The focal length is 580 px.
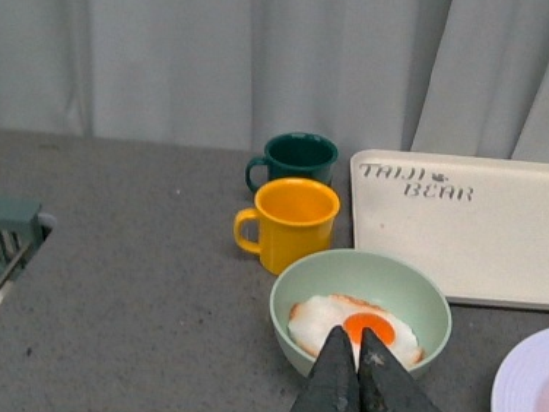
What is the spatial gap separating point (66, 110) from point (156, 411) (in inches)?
19.17

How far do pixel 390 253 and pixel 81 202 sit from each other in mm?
337

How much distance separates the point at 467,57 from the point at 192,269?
38.2cm

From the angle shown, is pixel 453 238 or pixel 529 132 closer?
pixel 453 238

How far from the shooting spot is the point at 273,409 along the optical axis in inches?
16.13

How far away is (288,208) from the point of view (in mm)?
552

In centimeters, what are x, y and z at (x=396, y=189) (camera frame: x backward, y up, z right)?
(-68.0, 1.9, 14.3)

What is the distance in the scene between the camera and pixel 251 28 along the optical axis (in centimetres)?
67.4

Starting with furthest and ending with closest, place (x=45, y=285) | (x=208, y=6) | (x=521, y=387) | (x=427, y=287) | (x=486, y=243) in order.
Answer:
(x=208, y=6)
(x=486, y=243)
(x=45, y=285)
(x=427, y=287)
(x=521, y=387)

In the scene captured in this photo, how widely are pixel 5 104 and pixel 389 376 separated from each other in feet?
2.589

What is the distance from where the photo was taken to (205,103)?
72.5 cm

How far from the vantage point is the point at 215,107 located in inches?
28.56

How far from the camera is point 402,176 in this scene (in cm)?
70.7

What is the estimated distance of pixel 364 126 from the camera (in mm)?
716

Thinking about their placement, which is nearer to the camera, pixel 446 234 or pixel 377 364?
pixel 377 364

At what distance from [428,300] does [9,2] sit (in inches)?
22.64

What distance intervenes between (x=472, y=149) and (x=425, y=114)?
0.262 ft

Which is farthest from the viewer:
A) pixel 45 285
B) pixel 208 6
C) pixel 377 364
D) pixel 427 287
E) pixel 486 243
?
pixel 208 6

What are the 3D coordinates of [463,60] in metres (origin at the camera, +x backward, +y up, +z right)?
(-0.650, 0.160, 0.210)

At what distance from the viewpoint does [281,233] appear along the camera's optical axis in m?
0.506

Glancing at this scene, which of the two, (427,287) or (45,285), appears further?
(45,285)

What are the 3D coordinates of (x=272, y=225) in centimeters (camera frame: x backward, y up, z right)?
(-50.7, -1.8, -0.2)

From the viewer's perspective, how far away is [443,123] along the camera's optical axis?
2.288ft
